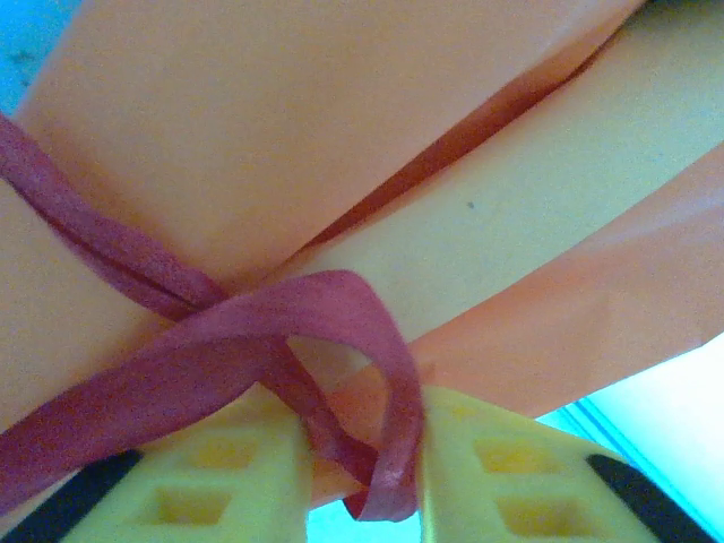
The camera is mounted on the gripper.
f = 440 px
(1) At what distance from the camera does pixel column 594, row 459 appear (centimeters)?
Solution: Pixel column 594, row 459 sits about 6.3cm away.
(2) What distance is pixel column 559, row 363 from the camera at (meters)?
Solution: The camera is 0.112m from pixel column 559, row 363.
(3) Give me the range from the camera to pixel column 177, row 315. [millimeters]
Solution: About 64mm.
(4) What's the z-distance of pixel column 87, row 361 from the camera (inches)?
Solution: About 2.7in.
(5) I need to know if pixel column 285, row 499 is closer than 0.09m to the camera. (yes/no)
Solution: Yes.
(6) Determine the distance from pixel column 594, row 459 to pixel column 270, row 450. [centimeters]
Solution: About 4.7cm.
